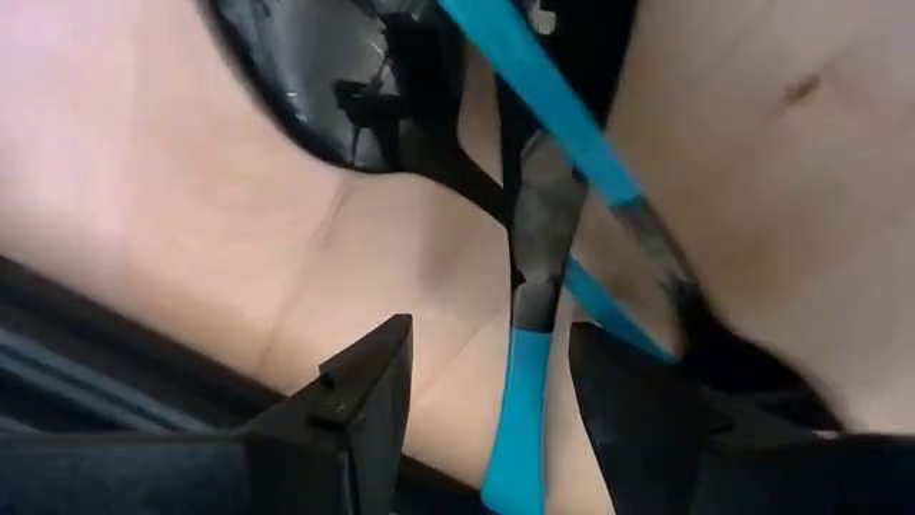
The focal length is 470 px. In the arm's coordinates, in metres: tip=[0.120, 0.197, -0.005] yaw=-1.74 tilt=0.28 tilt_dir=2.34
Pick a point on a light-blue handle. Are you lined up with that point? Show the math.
Light-blue handle: pixel (491, 22)
Where the gripper would land: (504, 342)
Error right in the picture ≈ -0.005 m
Error up in the picture ≈ 0.067 m
Picture right, in the arm's axes = (cos(yaw), sin(yaw)) = (cos(-1.74), sin(-1.74)) = (-0.168, -0.986)
Picture up, in the arm's axes = (-sin(yaw), cos(yaw)) = (0.986, -0.168)
Move = error right × picture right + error up × picture up = -0.005 × (-0.168, -0.986) + 0.067 × (0.986, -0.168) = (0.067, -0.006) m
New position = tip + move = (0.120, 0.197) + (0.067, -0.006) = (0.187, 0.191) m
Distance to move = √(0.067² + (-0.006)²) = 0.067 m
Lined up (within 0.02 m)? 0.067 ≥ 0.02, so no
